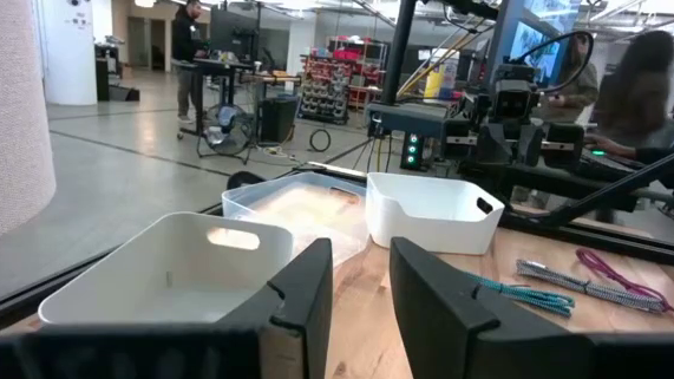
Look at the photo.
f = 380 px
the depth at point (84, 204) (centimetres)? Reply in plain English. The distance between the lens and point (84, 204) is 224.3cm.
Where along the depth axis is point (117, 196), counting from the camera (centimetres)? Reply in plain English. Measured from the camera, point (117, 196) is 236.6cm away.
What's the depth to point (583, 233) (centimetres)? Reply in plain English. Relative to the camera, point (583, 233) sits at a depth of 54.5cm.
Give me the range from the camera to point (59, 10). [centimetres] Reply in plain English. Point (59, 10) has a depth from the camera of 370.0cm.
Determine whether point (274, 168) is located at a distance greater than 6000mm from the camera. No
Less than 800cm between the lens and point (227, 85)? Yes
